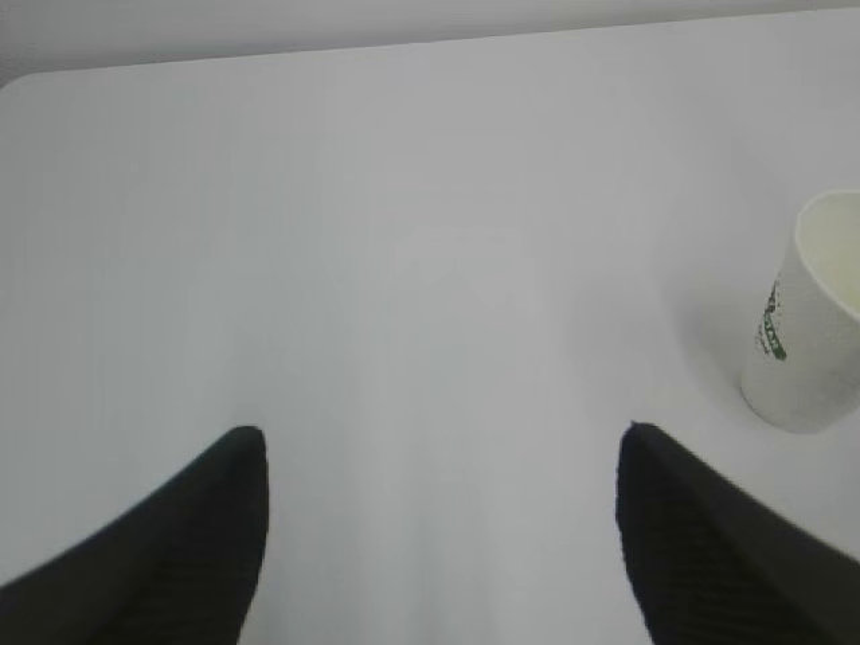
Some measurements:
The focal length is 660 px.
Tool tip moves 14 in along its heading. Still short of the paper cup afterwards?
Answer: no
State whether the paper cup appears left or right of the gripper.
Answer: right
